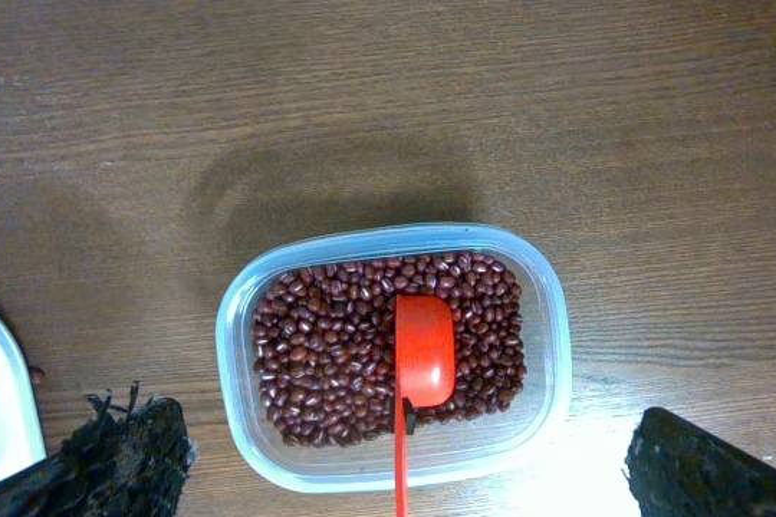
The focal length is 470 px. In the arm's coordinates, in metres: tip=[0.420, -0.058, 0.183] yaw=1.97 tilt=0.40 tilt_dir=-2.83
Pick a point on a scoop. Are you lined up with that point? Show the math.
Scoop: at (424, 338)
Where the gripper would land: (406, 323)
Gap right in the image ≈ 0.008 m
Gap up in the image ≈ -0.007 m
Image right, in the arm's axes = (cos(yaw), sin(yaw)) = (cos(1.97), sin(1.97)) = (-0.389, 0.921)
Image up, in the arm's axes = (-sin(yaw), cos(yaw)) = (-0.921, -0.389)
Move = gap right × image right + gap up × image up = 0.008 × (-0.389, 0.921) + (-0.007) × (-0.921, -0.389) = (0.003, 0.010) m
Goal = tip + move = (0.420, -0.058) + (0.003, 0.010) = (0.423, -0.048) m
Length of the move = √(0.003² + 0.010²) = 0.010 m
Lined up (within 0.02 m)? 0.010 < 0.02, so yes
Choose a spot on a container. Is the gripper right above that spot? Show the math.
Container: at (459, 450)
Where the gripper would land: (406, 323)
Gap right in the image ≈ 0.026 m
Gap up in the image ≈ -0.062 m
Image right, in the arm's axes = (cos(yaw), sin(yaw)) = (cos(1.97), sin(1.97)) = (-0.389, 0.921)
Image up, in the arm's axes = (-sin(yaw), cos(yaw)) = (-0.921, -0.389)
Move = gap right × image right + gap up × image up = 0.026 × (-0.389, 0.921) + (-0.062) × (-0.921, -0.389) = (0.047, 0.048) m
Goal = tip + move = (0.420, -0.058) + (0.047, 0.048) = (0.467, -0.010) m
Length of the move = √(0.047² + 0.048²) = 0.067 m
Lined up (within 0.02 m)? 0.067 ≥ 0.02, so no
